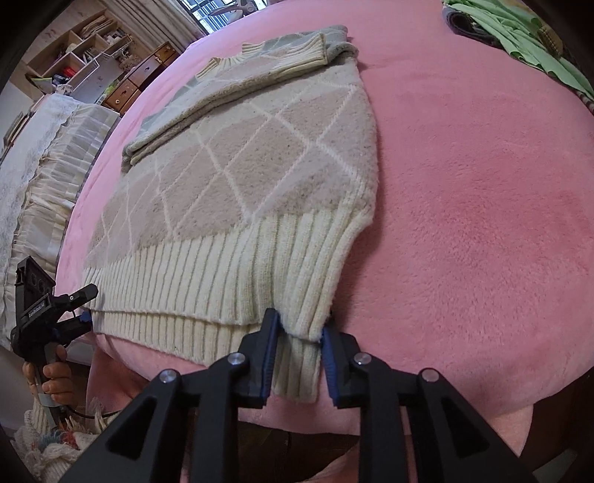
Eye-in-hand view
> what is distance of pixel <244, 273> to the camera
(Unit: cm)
about 13.3 cm
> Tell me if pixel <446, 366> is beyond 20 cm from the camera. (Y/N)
N
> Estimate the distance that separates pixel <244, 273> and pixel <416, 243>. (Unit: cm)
about 10.0 cm
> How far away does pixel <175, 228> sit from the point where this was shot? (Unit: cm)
about 18.4 cm
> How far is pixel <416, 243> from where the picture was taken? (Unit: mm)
about 111 mm
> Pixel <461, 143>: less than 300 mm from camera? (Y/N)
Y
